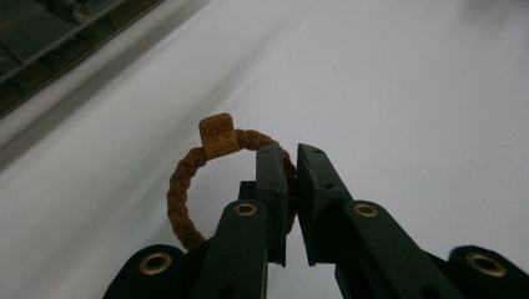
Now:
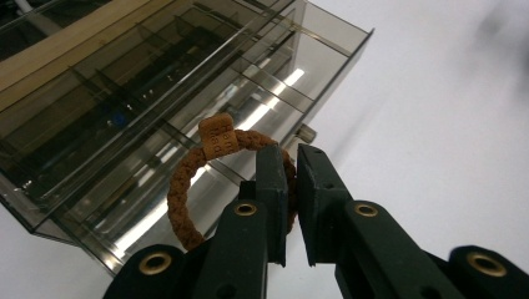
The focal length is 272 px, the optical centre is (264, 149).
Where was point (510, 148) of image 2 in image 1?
[455, 67]
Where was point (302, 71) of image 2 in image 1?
out of view
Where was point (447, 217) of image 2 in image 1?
[377, 142]
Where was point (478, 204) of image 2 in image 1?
[415, 128]
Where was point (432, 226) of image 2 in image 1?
[357, 153]
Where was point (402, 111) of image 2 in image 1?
[329, 24]
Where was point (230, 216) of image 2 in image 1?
on the gripper
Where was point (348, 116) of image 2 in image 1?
[260, 27]
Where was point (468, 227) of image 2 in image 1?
[402, 153]
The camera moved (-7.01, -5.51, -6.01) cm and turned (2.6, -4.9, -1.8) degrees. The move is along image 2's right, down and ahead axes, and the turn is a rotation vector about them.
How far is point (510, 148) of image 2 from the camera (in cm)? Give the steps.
Same point in image 1: (455, 67)
Lens distortion: small
Corrected for the turn = (455, 67) rotated by (-2.6, 4.9, 1.8) degrees = (492, 82)
Disparity in y = 82 − 148 = -66 px
Pixels from centre = 82 − 149 = -67 px
Depth = (focal length × move down − pixels from centre × move ahead) ÷ disparity = (272 × (-5.51) − (-67) × (-6.01)) ÷ (-66) = (-1498.72 − 402.67) ÷ (-66) = -1901.39 ÷ (-66) = 28.8 cm
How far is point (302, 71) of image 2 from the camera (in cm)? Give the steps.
Same point in image 1: out of view, so can't triangulate
Estimated depth ≈ 30.9 cm
